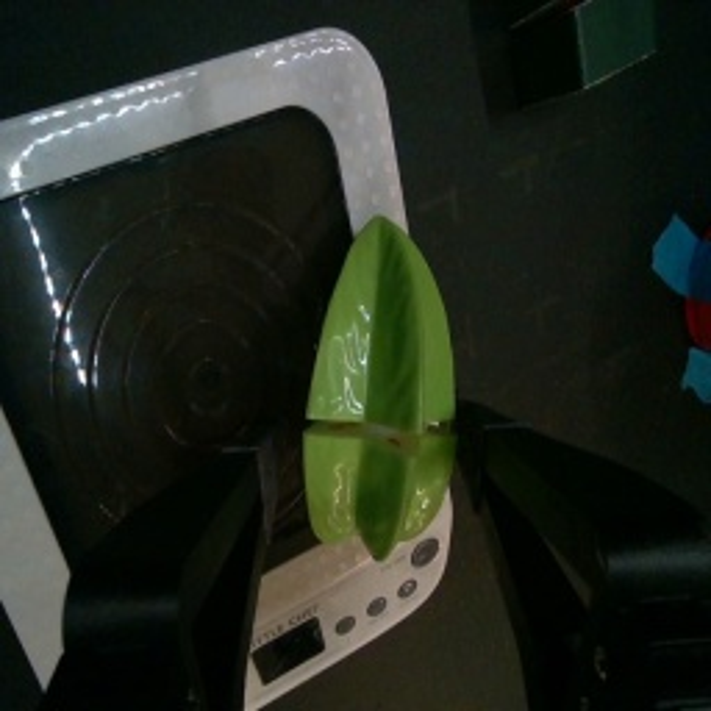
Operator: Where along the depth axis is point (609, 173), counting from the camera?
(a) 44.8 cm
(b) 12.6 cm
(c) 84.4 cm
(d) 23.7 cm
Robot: d
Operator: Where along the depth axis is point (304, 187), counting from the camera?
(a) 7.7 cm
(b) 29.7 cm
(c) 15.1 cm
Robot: c
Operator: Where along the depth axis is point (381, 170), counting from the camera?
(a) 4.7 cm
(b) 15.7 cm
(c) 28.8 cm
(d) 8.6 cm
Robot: b
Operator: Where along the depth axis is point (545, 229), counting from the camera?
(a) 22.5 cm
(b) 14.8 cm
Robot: a
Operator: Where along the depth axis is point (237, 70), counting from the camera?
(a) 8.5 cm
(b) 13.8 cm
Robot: b
